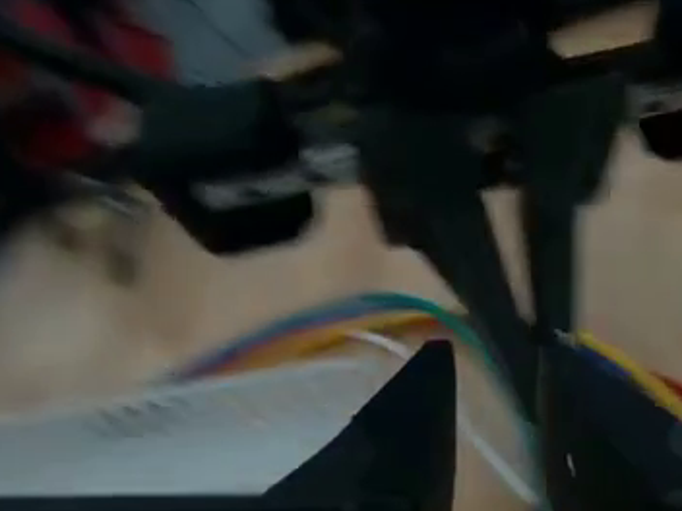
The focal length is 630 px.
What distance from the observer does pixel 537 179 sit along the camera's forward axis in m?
0.16

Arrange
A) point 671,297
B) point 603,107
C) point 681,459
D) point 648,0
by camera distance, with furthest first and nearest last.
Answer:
point 648,0 > point 671,297 > point 603,107 > point 681,459

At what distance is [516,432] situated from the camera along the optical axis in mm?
242

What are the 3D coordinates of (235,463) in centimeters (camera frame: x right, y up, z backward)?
(-4.6, -9.4, -29.2)

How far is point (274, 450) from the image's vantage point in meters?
0.29

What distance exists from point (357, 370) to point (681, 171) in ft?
0.65

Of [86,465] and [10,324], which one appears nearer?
[86,465]

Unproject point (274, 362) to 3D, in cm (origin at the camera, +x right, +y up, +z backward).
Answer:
(-3.3, -5.6, -33.5)

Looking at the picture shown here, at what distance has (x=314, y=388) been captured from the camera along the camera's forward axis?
0.26 m

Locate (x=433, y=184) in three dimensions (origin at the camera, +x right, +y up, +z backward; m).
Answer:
(0.025, 0.019, -0.167)

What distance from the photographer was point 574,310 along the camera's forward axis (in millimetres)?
160

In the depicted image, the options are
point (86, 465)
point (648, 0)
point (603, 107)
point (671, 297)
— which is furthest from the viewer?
point (648, 0)

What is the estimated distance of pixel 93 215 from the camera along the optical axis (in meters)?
0.58

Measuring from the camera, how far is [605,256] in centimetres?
28.5

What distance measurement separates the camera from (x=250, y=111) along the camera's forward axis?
174mm

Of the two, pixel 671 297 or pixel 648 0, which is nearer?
pixel 671 297

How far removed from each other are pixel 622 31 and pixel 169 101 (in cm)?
36.4

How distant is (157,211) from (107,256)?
0.05m

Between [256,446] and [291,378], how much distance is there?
54mm

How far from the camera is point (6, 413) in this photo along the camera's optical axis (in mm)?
412

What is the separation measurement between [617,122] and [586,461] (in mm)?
119

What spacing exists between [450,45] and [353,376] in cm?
13.5

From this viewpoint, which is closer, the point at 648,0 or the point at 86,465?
the point at 86,465
